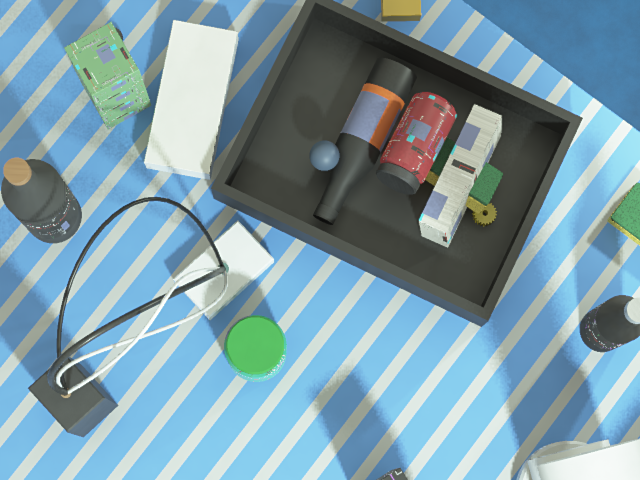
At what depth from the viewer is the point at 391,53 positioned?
217.8 centimetres

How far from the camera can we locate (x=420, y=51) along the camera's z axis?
83.09 inches

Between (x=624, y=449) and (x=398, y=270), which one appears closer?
(x=624, y=449)

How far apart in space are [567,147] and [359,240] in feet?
0.994

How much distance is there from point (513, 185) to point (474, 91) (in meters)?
0.139

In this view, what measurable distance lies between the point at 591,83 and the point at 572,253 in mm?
915

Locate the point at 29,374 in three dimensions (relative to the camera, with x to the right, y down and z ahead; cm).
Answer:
(-38.5, 17.8, 210.6)

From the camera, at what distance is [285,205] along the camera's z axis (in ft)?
7.042

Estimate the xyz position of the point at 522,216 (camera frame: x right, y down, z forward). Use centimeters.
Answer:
(27.4, -3.2, 215.1)

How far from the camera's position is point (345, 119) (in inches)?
85.33

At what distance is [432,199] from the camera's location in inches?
81.19

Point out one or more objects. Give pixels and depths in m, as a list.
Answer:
- box (460,175): 2.065 m
- gear (487,218): 2.131 m

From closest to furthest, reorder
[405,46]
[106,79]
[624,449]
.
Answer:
[624,449], [106,79], [405,46]

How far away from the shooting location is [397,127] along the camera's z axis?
6.832ft

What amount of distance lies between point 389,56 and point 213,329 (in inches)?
17.54

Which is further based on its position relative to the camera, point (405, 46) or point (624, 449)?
point (405, 46)

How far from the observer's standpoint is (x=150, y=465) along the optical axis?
2.090 m

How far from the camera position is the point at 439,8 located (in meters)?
2.199
